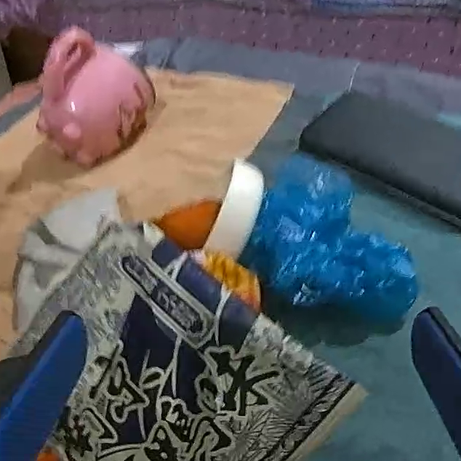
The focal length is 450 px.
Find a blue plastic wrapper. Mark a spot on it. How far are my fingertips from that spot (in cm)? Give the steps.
Where the fingertips would meet: pixel (249, 310), depth ≈ 12.9 cm
Blue plastic wrapper: pixel (307, 255), depth ≈ 19.7 cm
Forward = object depth - fingertip depth = 19.7 - 12.9 = 6.8 cm
Right of the fingertips ≈ 2.6 cm
Down from the fingertips ≈ -0.6 cm
Distance = √(forward² + right² + down²) = √(6.8² + 2.6² + (-0.6)²) = 7.3 cm
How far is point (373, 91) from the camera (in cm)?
35.2
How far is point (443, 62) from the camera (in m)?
0.74
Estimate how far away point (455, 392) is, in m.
0.08
